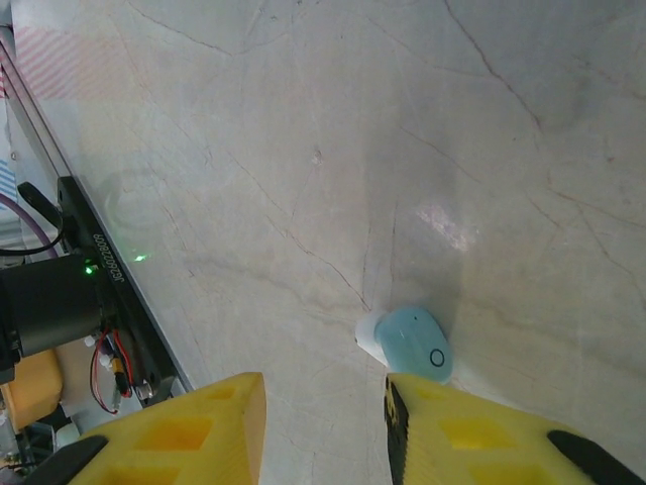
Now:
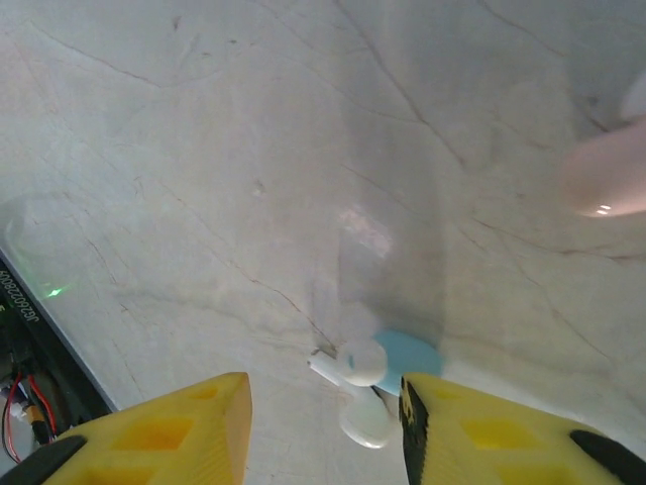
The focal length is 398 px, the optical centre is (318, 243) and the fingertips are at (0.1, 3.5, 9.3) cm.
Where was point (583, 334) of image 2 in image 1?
out of view
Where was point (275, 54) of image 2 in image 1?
[339, 10]
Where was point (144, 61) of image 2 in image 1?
[218, 30]
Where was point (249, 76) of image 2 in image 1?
[313, 36]
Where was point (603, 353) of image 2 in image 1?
out of view
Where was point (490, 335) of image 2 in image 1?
[558, 325]
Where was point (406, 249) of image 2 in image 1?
[467, 222]
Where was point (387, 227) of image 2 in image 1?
[447, 198]
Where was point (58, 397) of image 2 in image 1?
[135, 353]
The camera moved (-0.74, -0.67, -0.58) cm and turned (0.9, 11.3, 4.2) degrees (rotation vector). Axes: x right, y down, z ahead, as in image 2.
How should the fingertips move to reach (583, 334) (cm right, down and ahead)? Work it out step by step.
In image 1: out of view, so can't triangulate
Depth ≈ 8.5 cm
Right of the camera = (x - centre x) * depth / focal length = (583 - 318) * 8.5 / 398 = 5.7 cm
Down from the camera = (y - centre y) * depth / focal length = (334 - 243) * 8.5 / 398 = 1.9 cm
Offset = (right, down, depth) - fingertips = (5.7, 1.9, 8.5) - (0.1, 3.5, 9.3) = (5.6, -1.6, -0.8) cm
If I closed now, would that point be between the fingertips? no
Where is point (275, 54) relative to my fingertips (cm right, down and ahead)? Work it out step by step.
In image 1: (339, 10)
Lens distortion: small
With the camera's turn undone = (339, 10) rotated by (-0.9, -11.3, -4.2) degrees = (243, 17)
Shift in y = 17 - 54 = -37 px
Pixels from centre = 17 - 243 = -226 px
Depth = (focal length * move down - pixels from centre * move ahead) / shift = (398 * (-0.67) - (-226) * (-0.58)) / (-37) = (-266.66 - 131.08) / (-37) = -397.74 / (-37) = 10.7 cm
Right of the camera = (x - centre x) * depth / focal length = (275 - 318) * 10.7 / 398 = -1.2 cm
Down from the camera = (y - centre y) * depth / focal length = (54 - 243) * 10.7 / 398 = -5.1 cm
Offset = (right, down, depth) - fingertips = (-1.2, -5.1, 10.7) - (0.1, 3.5, 9.3) = (-1.3, -8.6, 1.4) cm
If I closed now, would that point be between the fingertips? no
